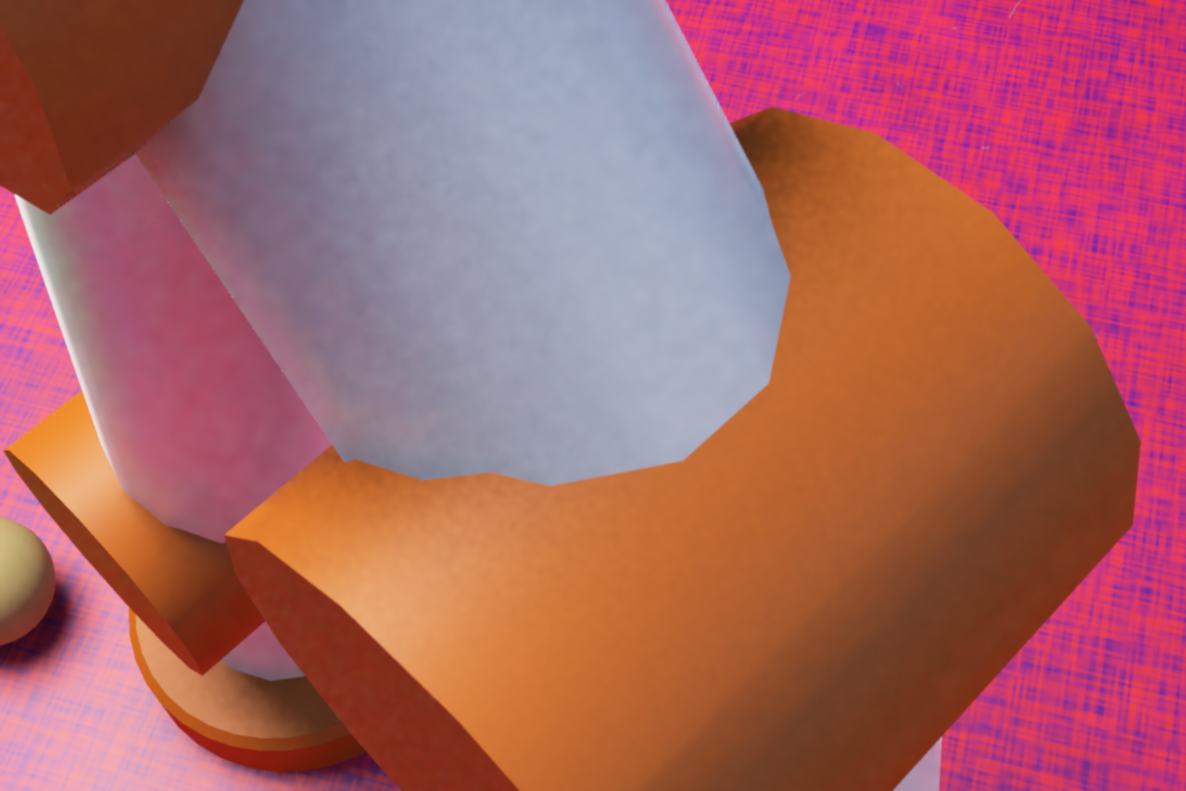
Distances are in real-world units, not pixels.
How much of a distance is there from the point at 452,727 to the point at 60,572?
1.869ft

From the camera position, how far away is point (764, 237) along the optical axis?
247mm

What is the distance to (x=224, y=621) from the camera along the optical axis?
1.836ft

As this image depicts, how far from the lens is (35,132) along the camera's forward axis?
201mm

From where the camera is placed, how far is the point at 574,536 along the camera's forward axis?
0.751 ft

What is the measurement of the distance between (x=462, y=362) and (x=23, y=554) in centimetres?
52.9

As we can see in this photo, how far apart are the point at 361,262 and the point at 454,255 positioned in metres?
0.013

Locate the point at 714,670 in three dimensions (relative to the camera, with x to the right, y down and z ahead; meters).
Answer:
(0.017, 0.038, 0.227)

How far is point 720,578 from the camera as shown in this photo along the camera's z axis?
9.06 inches

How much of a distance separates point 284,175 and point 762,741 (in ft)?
0.336

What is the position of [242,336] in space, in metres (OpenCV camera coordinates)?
(-0.079, -0.013, 0.369)

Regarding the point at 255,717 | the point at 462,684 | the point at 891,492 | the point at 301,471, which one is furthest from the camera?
the point at 255,717

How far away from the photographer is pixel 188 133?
218mm

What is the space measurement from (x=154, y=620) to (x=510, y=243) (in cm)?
39.6

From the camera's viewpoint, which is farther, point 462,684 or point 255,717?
point 255,717

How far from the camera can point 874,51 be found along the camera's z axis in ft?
2.924

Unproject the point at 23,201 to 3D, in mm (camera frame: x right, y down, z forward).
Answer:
(-117, -40, 337)

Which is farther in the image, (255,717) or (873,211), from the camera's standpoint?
(255,717)

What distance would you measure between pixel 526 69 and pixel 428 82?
0.045ft

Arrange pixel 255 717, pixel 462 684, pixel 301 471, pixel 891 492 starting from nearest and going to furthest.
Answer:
1. pixel 462 684
2. pixel 891 492
3. pixel 301 471
4. pixel 255 717

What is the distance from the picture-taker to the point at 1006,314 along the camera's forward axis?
0.827 ft

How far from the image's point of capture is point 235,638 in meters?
0.577
